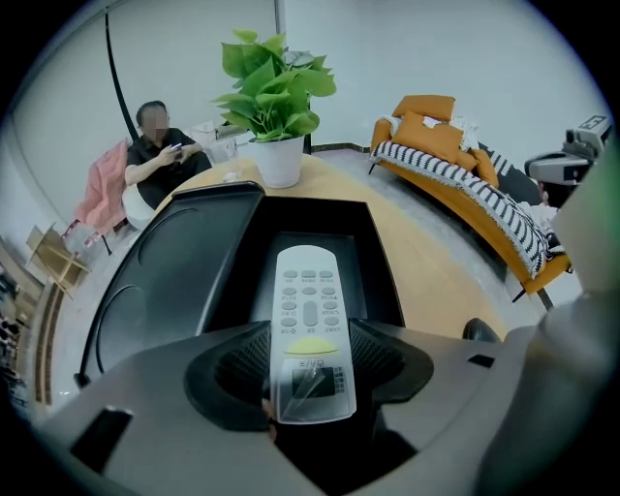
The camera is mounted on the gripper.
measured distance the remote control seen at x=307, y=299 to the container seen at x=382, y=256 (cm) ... 7.2
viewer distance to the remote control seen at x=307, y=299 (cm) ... 9.5
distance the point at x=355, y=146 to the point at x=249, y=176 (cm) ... 225.0
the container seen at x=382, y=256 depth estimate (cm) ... 11.6
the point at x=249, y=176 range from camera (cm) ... 34.0
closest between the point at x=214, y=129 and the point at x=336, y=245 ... point at x=336, y=245
